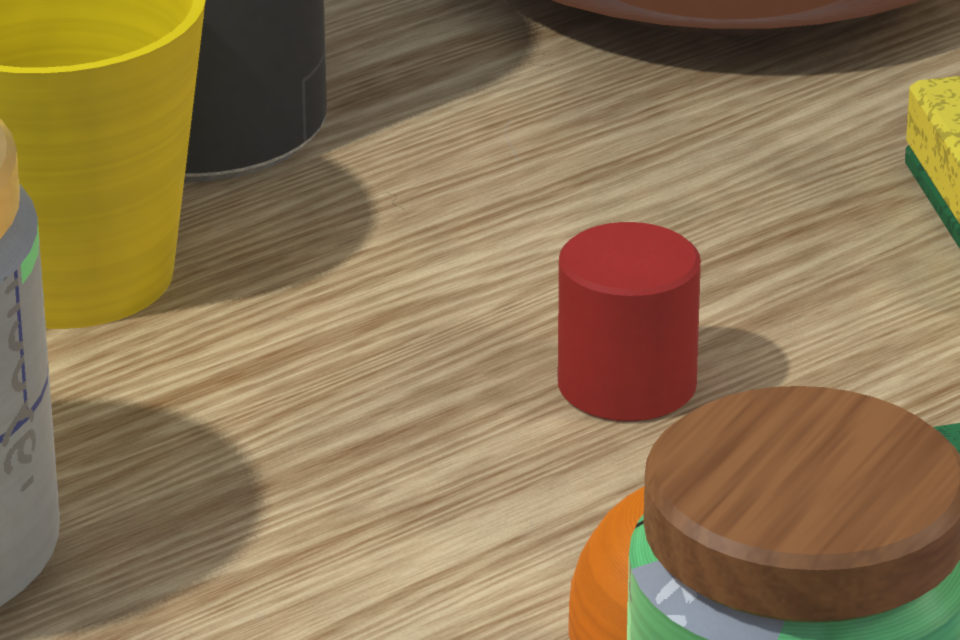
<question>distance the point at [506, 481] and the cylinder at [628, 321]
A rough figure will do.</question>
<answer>Around 2 in.</answer>
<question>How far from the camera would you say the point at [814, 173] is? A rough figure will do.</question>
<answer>41 in, roughly.</answer>
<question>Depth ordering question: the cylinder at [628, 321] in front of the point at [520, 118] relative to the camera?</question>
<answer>Yes.</answer>
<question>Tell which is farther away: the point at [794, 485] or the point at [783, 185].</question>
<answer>The point at [783, 185], it's more distant.</answer>
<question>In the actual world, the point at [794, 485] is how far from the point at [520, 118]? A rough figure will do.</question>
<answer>About 15 in apart.</answer>
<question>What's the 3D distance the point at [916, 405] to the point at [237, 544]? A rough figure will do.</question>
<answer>The distance is about 7 in.</answer>
